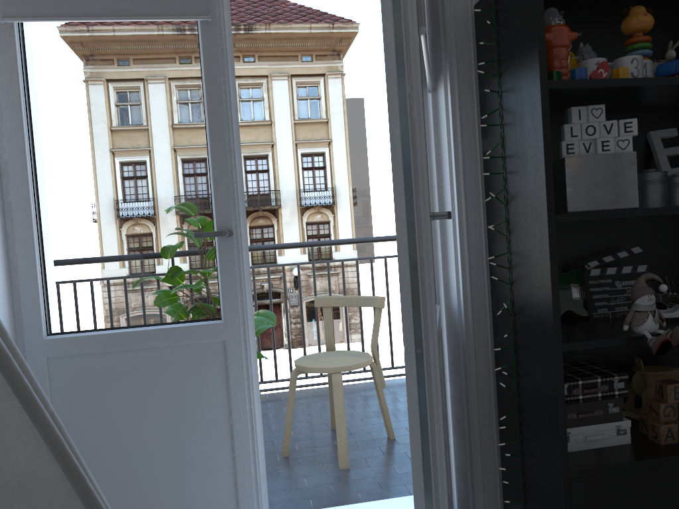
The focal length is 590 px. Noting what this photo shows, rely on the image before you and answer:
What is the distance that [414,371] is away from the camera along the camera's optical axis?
1.30 m

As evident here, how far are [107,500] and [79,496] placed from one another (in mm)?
872

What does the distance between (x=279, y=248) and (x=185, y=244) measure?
6.89 ft

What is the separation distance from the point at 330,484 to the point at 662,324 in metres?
1.51

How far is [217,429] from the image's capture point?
5.77 feet

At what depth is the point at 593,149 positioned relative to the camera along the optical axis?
144cm

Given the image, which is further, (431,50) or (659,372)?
(431,50)

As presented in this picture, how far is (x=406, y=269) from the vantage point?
1290 mm

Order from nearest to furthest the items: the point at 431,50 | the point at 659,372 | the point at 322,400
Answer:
the point at 659,372, the point at 431,50, the point at 322,400

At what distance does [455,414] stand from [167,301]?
3.09 ft

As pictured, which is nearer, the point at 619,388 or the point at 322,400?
the point at 619,388

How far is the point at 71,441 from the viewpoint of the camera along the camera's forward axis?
1.16 m

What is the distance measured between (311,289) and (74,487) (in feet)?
76.3

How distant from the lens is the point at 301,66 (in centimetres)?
2386

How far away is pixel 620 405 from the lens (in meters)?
1.52

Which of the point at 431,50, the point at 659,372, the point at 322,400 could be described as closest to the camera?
the point at 659,372

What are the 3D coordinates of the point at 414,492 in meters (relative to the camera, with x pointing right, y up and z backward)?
(0.17, -0.52, -1.32)

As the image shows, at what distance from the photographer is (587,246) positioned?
1735 mm

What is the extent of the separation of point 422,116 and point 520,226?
17.2 inches

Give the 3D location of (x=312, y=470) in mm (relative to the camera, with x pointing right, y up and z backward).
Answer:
(-118, -931, -2594)

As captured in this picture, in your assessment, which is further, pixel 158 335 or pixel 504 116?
pixel 158 335

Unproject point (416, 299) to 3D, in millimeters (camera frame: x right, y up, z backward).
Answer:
(165, -88, -1269)

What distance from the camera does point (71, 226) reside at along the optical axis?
168 centimetres
